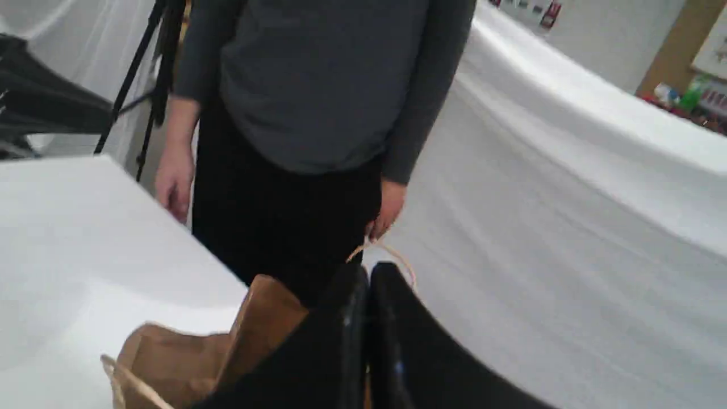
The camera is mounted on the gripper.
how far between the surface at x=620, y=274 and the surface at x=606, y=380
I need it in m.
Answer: 0.157 m.
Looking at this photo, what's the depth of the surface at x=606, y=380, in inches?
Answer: 29.8 in.
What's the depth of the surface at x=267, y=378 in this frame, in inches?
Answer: 2.7 in.
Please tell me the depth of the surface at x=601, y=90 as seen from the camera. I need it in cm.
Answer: 79.2 cm.
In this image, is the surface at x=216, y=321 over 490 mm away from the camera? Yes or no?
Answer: Yes.
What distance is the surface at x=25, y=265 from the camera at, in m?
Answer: 0.782 m.
